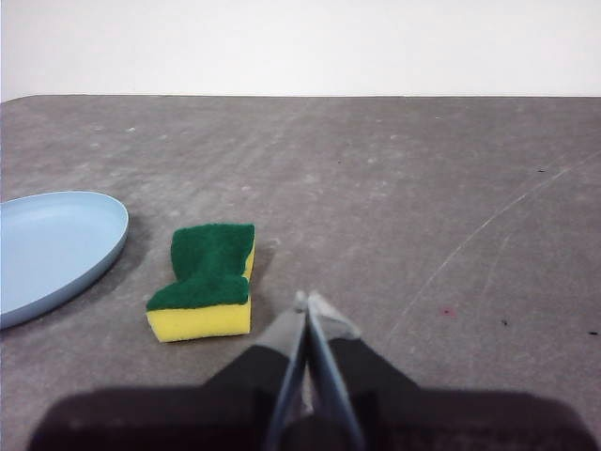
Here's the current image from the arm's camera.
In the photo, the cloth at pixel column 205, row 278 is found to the left of the gripper.
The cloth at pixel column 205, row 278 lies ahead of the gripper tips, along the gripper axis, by 14.8cm.
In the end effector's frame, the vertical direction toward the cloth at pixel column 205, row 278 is down.
